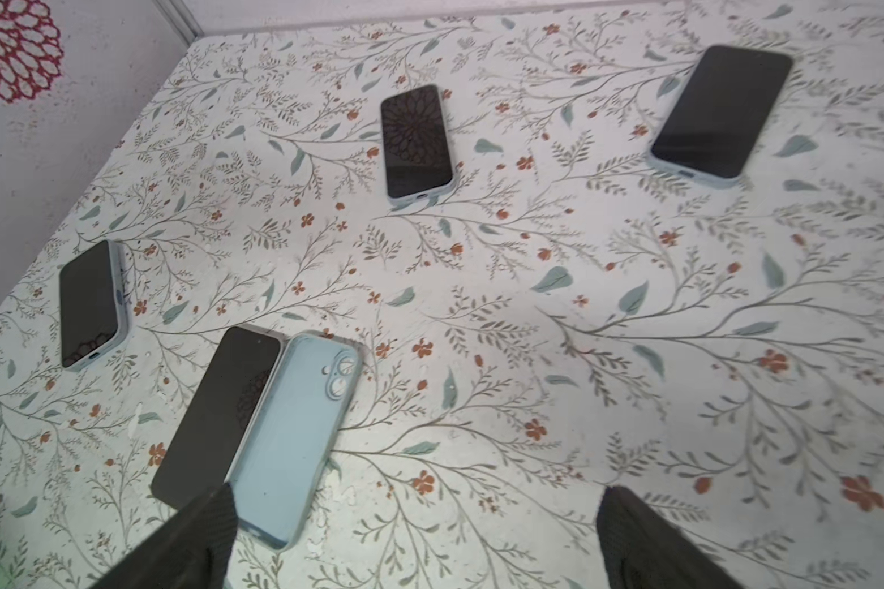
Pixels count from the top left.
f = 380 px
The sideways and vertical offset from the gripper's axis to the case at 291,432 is 104 mm left and 155 mm down.
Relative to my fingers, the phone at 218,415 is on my left.
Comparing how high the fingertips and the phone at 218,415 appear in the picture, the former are lower.
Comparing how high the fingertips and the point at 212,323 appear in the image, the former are lower.
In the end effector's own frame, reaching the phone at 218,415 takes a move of 174 mm left, 153 mm down and 192 mm forward.
